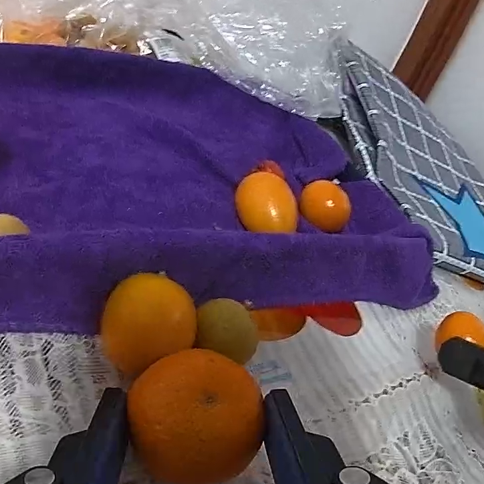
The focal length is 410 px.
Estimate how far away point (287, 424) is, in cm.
10.0
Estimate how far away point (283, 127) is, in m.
0.31
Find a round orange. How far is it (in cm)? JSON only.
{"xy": [196, 417], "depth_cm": 10.4}
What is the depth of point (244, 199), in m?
0.21
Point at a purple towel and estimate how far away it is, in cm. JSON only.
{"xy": [122, 161], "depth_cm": 22.2}
